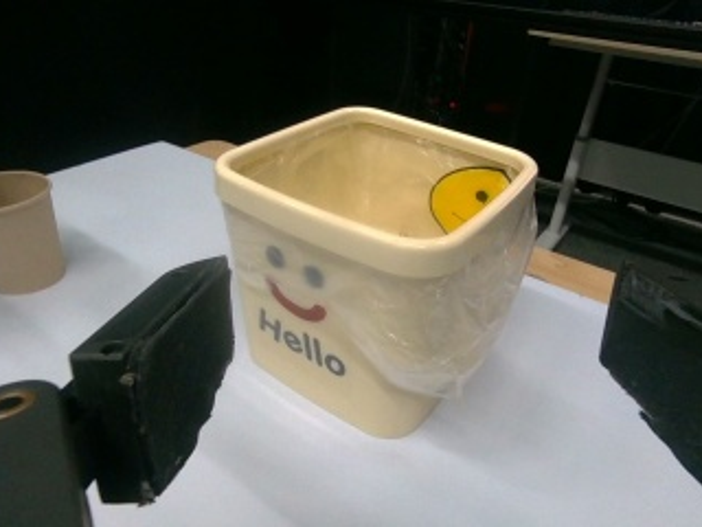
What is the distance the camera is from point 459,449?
291 millimetres

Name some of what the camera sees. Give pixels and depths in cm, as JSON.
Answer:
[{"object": "tub", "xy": [378, 264], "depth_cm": 21.9}]

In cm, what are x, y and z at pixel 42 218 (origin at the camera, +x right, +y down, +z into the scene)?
(-24.0, -3.5, 37.9)

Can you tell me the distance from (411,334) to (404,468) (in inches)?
3.84

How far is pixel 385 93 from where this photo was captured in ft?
5.68

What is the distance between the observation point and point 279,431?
30.0 centimetres

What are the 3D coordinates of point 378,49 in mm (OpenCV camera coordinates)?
(98, -749, 1662)

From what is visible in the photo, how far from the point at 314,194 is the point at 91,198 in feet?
1.09

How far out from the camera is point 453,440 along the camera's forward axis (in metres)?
0.30

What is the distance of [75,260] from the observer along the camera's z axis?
44.5cm

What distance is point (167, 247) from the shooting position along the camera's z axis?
0.47 m

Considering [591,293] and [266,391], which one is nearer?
[266,391]

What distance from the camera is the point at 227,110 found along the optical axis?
1.33 metres

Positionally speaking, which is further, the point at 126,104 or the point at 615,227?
the point at 615,227

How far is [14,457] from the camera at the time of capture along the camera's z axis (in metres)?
0.05

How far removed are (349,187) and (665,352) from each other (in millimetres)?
316

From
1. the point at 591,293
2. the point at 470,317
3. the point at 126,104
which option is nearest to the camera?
the point at 470,317

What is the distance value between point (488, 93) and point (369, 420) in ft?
6.40
